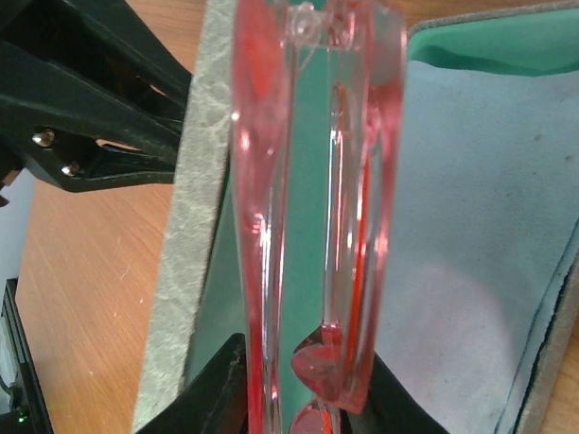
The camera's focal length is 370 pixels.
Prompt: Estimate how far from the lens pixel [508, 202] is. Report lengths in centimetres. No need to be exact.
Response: Close to 11 cm.

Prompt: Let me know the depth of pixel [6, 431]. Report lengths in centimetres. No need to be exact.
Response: 43 cm or so.

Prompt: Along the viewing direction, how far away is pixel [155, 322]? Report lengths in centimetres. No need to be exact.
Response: Approximately 9 cm.

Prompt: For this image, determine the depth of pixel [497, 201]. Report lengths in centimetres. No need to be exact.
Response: 12 cm.

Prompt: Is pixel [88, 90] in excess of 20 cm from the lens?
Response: no

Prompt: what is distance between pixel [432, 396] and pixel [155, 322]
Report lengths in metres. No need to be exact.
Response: Around 0.10 m.

